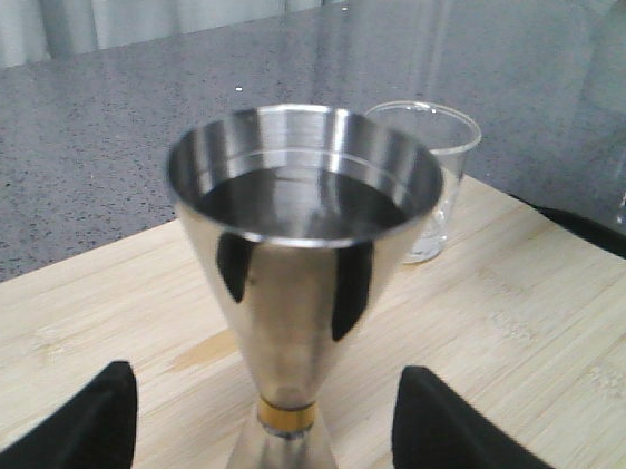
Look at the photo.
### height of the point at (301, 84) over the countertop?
0.0 in.

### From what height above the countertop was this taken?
7.0 in.

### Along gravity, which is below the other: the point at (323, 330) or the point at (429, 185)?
The point at (323, 330).

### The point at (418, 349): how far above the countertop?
0.7 in.

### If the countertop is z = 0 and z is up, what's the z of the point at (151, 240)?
0.7 in.

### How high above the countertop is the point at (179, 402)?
0.7 in.

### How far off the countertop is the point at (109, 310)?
0.7 in.

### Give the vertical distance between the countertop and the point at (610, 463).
0.7 in.

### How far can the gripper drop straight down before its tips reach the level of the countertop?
3.2 in.

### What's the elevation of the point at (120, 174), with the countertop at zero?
0.0 in.

